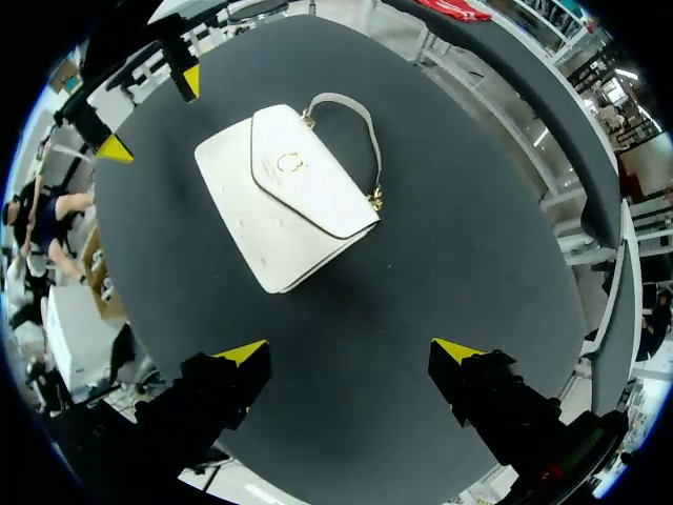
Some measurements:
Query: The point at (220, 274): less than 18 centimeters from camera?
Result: no
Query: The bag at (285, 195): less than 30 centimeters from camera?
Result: yes
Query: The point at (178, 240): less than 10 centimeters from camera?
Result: no
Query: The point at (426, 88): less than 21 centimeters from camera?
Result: no
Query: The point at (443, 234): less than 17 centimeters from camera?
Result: no
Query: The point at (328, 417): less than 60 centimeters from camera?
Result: yes
